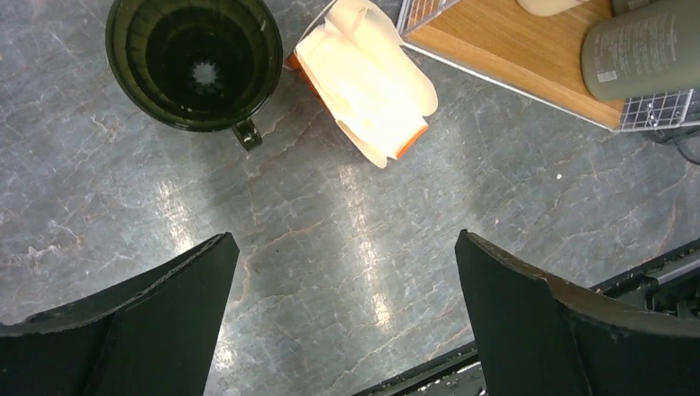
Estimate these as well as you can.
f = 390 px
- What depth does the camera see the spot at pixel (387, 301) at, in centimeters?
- 39.8cm
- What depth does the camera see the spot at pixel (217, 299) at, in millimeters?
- 129mm
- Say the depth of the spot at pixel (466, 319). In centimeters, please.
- 43.0cm
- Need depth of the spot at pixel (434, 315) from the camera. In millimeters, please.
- 417mm
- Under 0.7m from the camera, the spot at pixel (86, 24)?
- Yes
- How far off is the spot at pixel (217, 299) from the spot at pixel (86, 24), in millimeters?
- 282mm
